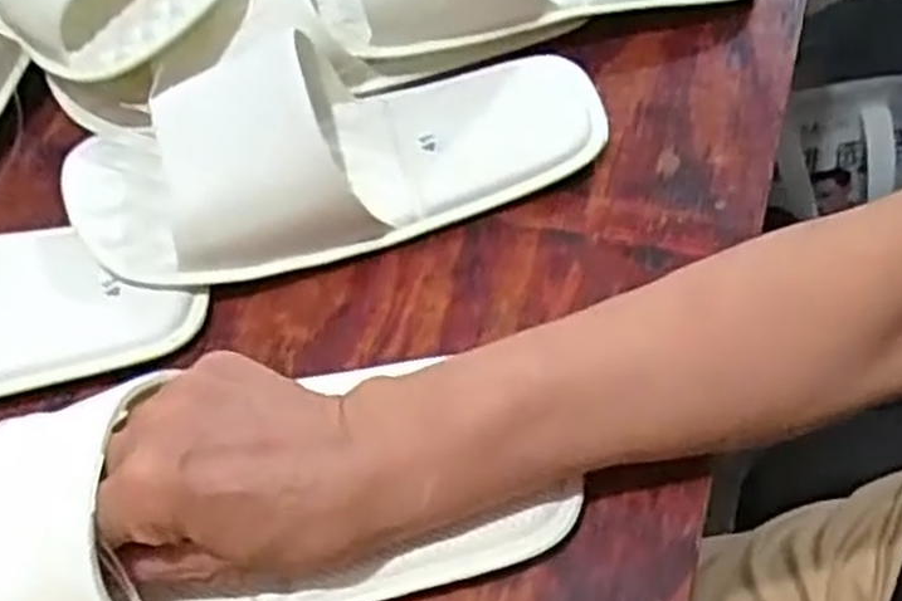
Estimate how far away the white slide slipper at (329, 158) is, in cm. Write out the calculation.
Edge pixels: (68, 220), (587, 72)
True size across the view ≈ 23.5 cm
Apparent size = sqrt((587 - 68)^2 + (220 - 72)^2) = 540 px
Focal length ≈ 1000 px
Depth = focal length * true size / apparent size = 1000 * 23.5 / 540 = 43.5 cm
